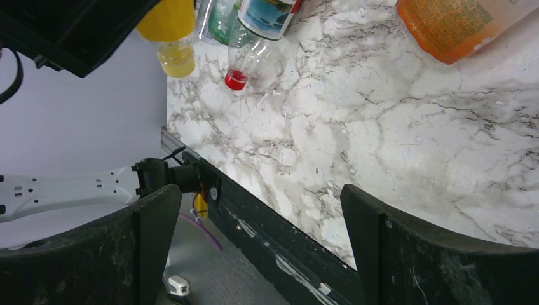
Is it accurate to tell a viewer of this photo that the orange bottle seen at 452,25 sits on the right side of the yellow bottle seen at 167,23?
(A) yes
(B) no
=> (A) yes
Should a planner that only sees the right half of the picture be able to grasp the yellow bottle seen at 167,23?
(A) yes
(B) no
=> (B) no
